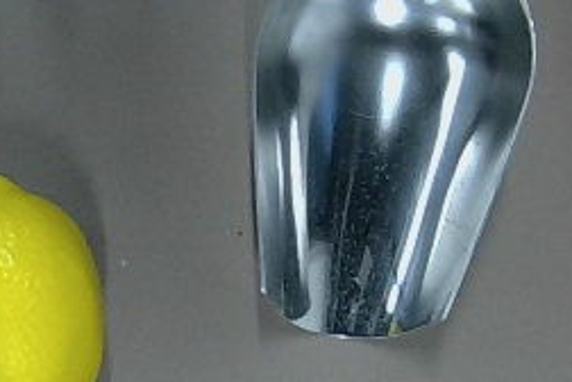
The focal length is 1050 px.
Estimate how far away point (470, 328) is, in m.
0.404
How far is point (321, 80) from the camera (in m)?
0.370
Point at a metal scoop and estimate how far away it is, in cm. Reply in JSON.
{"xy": [398, 46], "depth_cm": 36.4}
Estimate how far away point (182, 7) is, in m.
0.399
